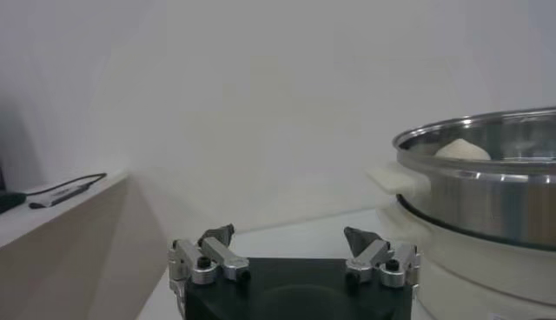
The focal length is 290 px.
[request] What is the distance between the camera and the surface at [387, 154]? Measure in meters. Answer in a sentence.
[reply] I'd estimate 0.672 metres.
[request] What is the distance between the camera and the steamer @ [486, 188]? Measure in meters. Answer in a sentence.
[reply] I'd estimate 0.248 metres.
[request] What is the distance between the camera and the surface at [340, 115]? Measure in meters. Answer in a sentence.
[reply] I'd estimate 0.651 metres.
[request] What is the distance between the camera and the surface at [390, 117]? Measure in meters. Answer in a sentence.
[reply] I'd estimate 0.654 metres.
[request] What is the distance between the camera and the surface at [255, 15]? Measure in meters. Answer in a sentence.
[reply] I'd estimate 0.603 metres.
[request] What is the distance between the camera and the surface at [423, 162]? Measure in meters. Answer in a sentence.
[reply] I'd estimate 0.299 metres.
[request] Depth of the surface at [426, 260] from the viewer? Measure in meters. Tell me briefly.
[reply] Estimated at 0.337 metres.
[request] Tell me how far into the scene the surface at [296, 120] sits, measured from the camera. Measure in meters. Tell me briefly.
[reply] About 0.651 metres.
